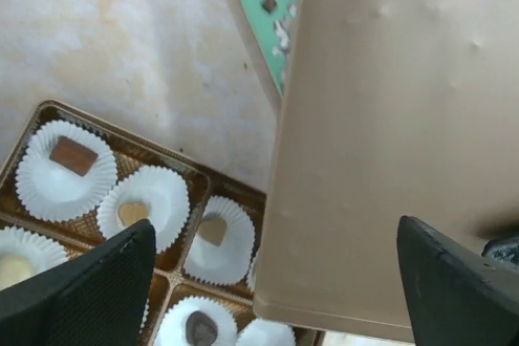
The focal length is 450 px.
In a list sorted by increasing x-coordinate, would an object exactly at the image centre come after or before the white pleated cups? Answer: after
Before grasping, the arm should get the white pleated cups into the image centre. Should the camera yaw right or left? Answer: left
